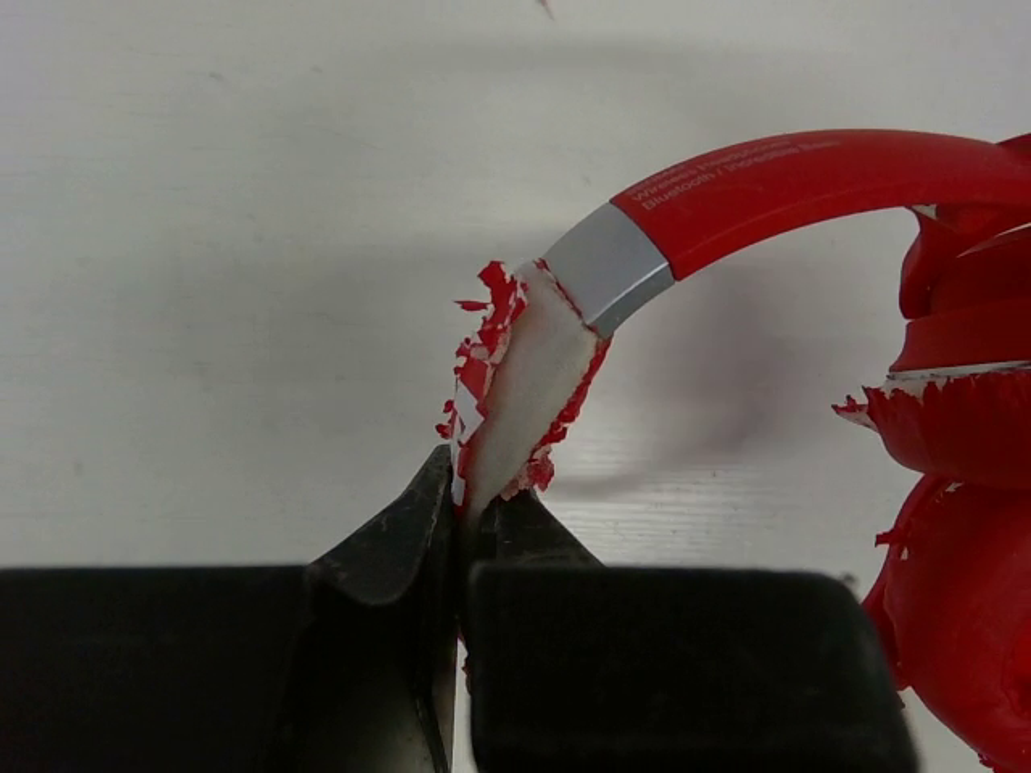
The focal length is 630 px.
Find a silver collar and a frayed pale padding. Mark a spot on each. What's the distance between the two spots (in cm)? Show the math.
Silver collar: at (609, 266), depth: about 9.3 cm
Frayed pale padding: at (524, 379), depth: about 9.6 cm
Offset in the image plane: about 2.1 cm
Depth offset = 9.6 - 9.3 = 0.3 cm
Distance = sqrt(offset in the image plane^2 + depth offset^2) = sqrt(2.1^2 + 0.3^2) = 2.1 cm
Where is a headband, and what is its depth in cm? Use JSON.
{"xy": [806, 177], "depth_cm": 9.4}
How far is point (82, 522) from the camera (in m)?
0.260
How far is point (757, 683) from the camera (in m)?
0.030
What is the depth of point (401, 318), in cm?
25.9
